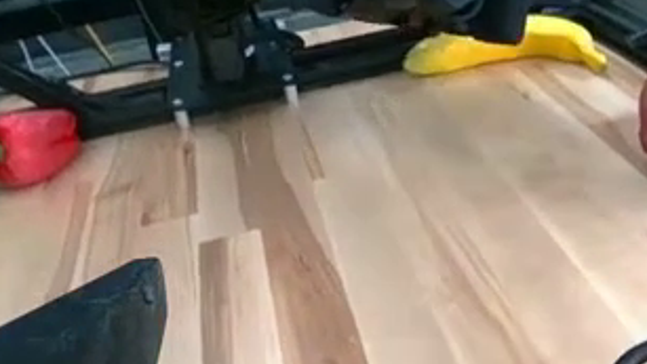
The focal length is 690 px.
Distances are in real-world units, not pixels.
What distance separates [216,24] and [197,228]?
23.2 cm

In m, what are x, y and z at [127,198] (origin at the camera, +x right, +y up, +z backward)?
(-0.155, -0.013, -0.554)

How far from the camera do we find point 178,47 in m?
0.761

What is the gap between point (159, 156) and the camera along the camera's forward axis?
606 mm

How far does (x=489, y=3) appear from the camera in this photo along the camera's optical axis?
1.704ft

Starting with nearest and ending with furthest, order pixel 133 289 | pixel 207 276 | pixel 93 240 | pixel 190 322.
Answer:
pixel 133 289, pixel 190 322, pixel 207 276, pixel 93 240

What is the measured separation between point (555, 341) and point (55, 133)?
450 mm

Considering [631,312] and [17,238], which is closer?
[631,312]

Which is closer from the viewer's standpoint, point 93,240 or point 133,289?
point 133,289

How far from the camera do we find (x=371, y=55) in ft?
2.265

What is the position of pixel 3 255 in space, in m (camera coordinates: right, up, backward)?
(-0.232, -0.053, -0.512)

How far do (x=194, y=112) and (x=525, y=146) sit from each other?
310 mm

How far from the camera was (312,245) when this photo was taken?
1.506 ft

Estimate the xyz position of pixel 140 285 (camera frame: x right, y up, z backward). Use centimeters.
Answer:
(-2.6, -1.4, -9.8)

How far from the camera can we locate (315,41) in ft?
2.544

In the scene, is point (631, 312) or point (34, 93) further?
point (34, 93)

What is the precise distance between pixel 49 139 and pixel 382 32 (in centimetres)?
35.0

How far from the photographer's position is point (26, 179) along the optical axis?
0.587 metres

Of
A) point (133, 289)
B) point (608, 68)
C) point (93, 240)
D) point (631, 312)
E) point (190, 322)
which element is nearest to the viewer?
point (133, 289)

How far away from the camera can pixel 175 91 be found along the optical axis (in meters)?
0.665

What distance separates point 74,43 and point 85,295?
3.234 feet

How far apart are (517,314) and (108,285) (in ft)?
1.026

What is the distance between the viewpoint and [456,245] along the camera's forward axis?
1.418ft
